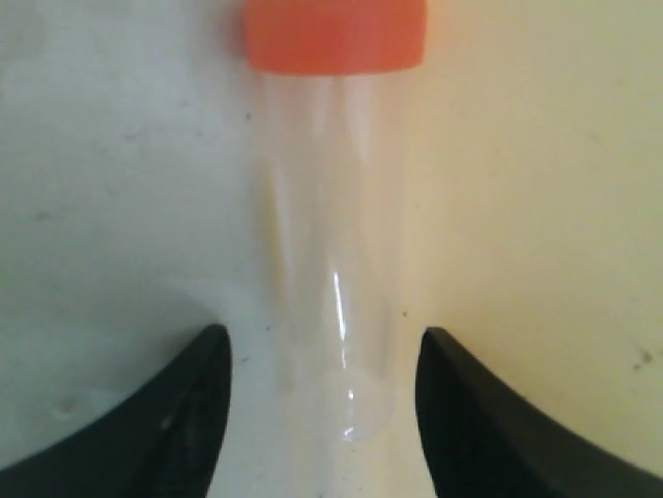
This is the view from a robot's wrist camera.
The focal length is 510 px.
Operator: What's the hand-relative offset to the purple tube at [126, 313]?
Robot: I can't tell, because I don't see any purple tube.
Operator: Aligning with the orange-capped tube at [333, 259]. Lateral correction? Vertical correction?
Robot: Translate 1 mm right and 22 mm up.
